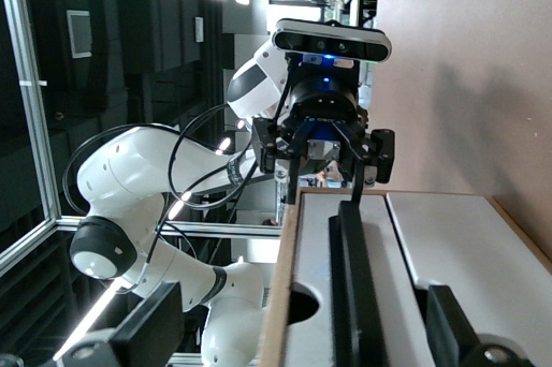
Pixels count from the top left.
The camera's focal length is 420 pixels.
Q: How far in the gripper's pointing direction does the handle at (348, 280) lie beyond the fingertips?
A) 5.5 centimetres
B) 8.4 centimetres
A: A) 5.5 centimetres
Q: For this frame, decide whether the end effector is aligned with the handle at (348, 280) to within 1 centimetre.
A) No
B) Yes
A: A) No
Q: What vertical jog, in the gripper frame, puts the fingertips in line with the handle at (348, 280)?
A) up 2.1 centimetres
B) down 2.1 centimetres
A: B) down 2.1 centimetres
